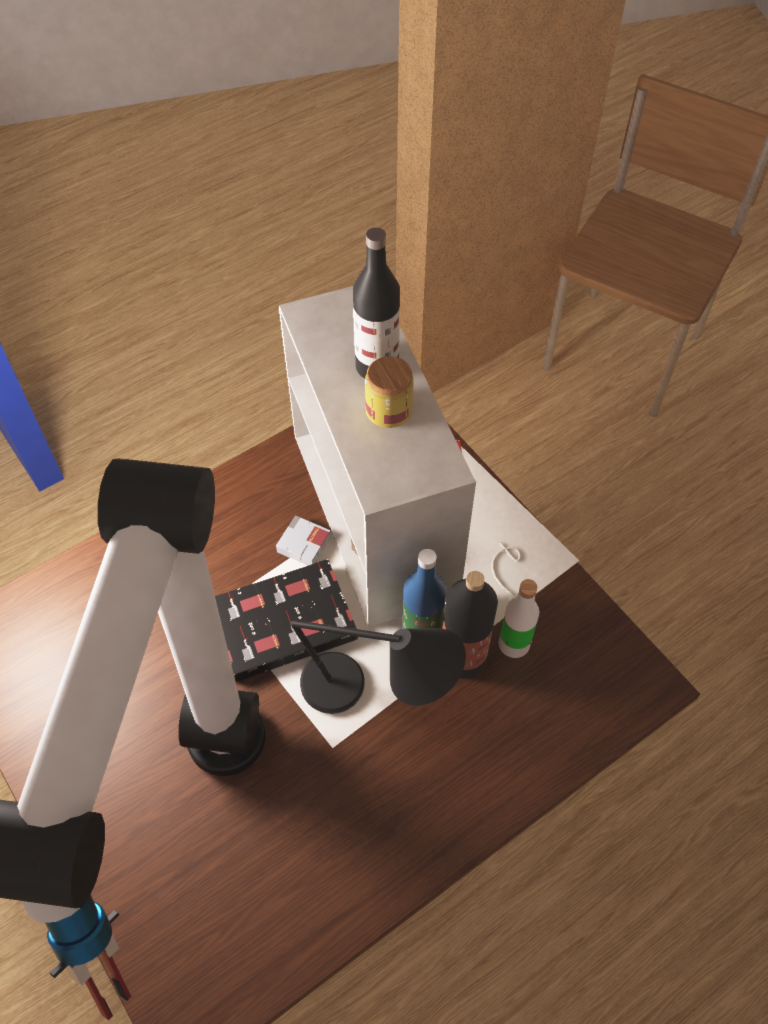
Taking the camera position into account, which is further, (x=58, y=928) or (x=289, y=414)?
(x=289, y=414)

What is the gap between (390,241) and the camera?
12.215 feet

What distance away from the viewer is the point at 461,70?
2.368 meters

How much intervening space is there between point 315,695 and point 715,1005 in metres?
1.309

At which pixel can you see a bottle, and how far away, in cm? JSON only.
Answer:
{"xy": [424, 595], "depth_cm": 177.7}

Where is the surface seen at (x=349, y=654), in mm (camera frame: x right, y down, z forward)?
(-66, 271, 1948)

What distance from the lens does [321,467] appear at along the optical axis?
7.119 ft

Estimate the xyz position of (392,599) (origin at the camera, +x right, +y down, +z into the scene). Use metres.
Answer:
(0.016, 0.163, 1.915)

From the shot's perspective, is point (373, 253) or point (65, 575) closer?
point (373, 253)

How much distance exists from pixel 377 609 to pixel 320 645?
126mm

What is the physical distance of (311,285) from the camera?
360.7 centimetres

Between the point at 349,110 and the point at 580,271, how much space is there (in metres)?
1.605

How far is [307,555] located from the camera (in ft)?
6.666

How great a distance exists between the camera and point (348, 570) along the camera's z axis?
2.038m

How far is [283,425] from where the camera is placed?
328.0 cm

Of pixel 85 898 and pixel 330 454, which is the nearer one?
pixel 85 898

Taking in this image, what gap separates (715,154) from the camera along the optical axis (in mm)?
2925

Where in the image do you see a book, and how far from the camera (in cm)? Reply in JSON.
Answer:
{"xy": [271, 614], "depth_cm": 195.4}

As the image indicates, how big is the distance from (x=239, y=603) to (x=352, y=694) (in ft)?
0.930
